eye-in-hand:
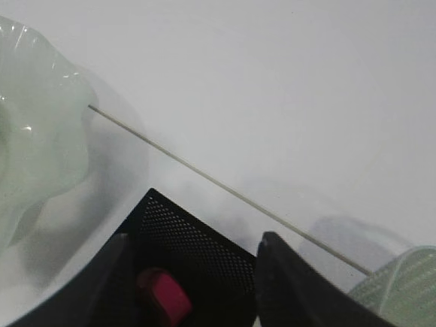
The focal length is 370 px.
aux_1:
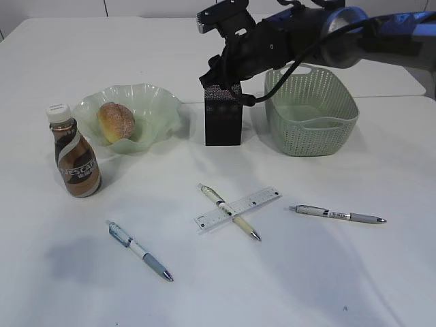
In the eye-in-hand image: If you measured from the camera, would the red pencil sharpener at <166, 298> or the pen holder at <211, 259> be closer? The pen holder is closer to the camera.
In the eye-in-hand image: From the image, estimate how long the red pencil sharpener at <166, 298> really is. Best guess, 0.04 m.
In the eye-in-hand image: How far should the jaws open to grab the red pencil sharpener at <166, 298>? That'd be about 0.02 m.
